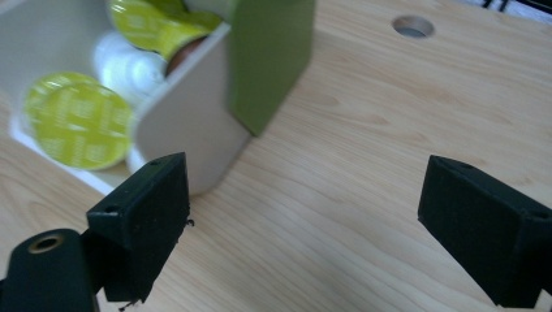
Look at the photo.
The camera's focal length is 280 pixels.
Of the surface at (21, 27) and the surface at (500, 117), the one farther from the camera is the surface at (500, 117).
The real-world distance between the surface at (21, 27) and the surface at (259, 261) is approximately 217 mm.
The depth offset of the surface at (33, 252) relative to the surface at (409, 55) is -261 mm.
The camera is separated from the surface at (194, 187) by 198 mm.
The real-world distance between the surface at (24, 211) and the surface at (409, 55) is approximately 391 mm.
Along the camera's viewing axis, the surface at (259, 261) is 194 mm out.
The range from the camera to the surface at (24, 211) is 218 mm.
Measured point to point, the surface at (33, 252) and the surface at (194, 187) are 144 mm apart.
